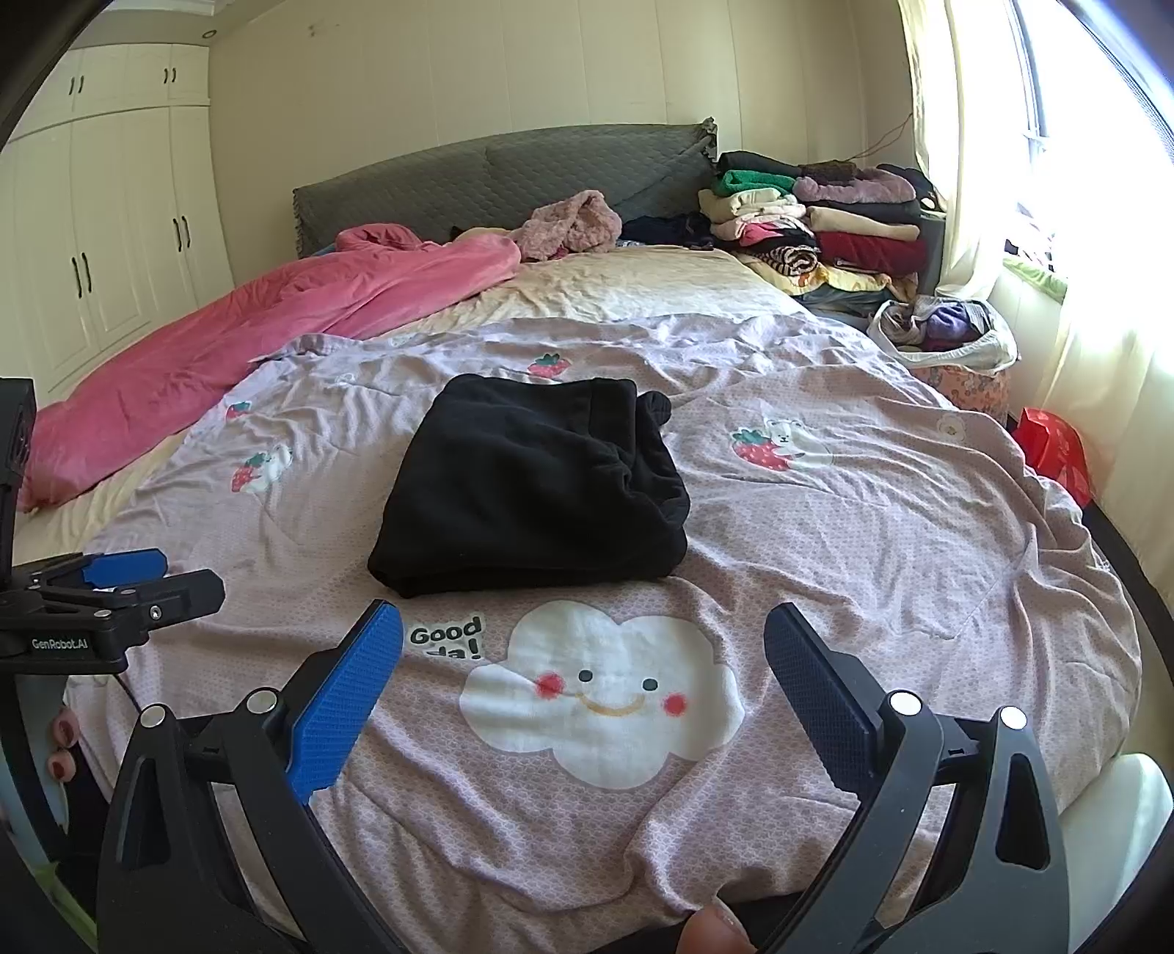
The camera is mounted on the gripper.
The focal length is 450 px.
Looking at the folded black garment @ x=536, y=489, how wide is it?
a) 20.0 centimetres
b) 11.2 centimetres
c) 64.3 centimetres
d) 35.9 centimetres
a
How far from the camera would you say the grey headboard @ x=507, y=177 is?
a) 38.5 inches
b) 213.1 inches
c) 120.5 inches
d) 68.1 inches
d
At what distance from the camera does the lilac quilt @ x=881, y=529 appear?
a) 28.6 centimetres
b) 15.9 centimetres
a
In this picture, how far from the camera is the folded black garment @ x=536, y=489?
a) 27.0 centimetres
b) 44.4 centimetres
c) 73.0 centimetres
a
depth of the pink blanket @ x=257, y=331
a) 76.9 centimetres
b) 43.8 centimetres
a
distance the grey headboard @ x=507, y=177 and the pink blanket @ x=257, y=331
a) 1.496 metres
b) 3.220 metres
a
